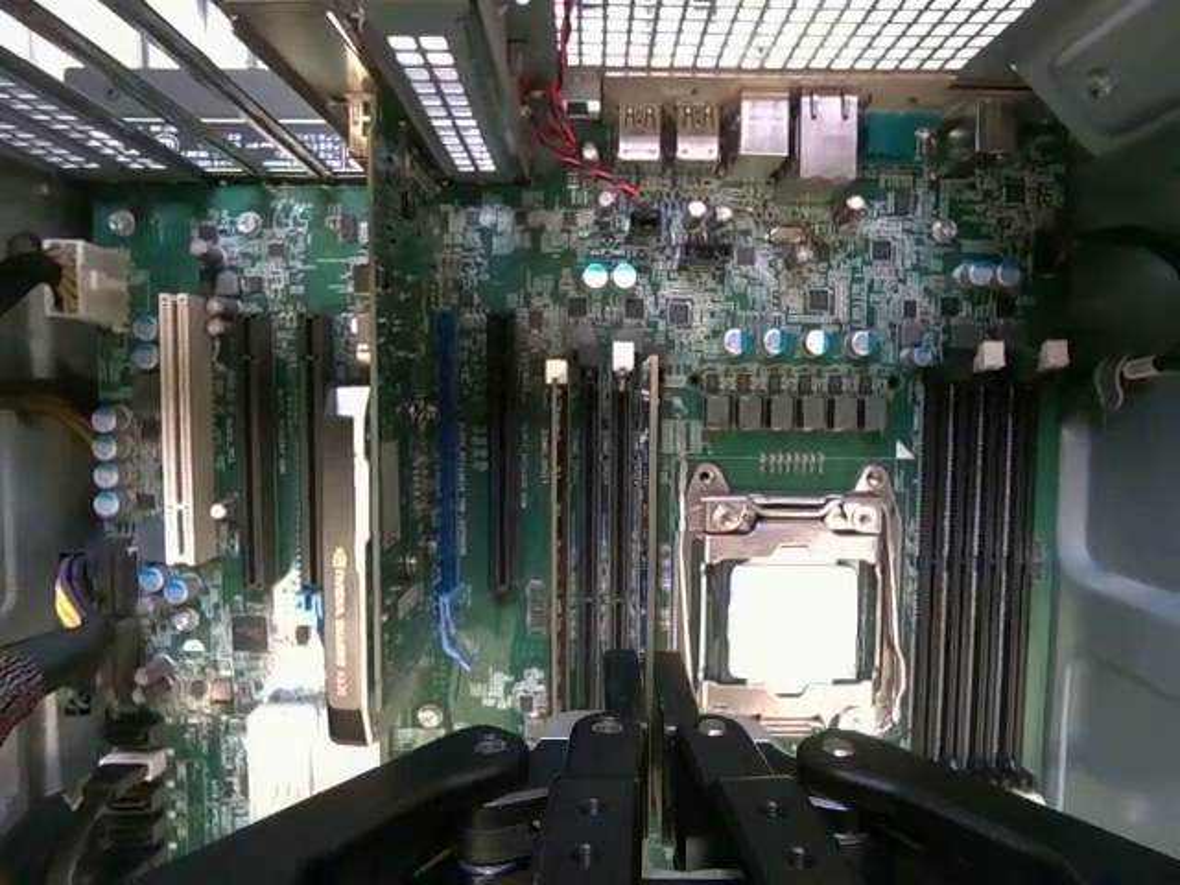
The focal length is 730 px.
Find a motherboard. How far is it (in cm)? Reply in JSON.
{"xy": [456, 443], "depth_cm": 24.2}
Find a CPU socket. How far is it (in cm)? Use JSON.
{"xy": [793, 600], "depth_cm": 23.9}
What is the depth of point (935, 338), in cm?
24.0
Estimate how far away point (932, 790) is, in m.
0.090
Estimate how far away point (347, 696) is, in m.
0.176
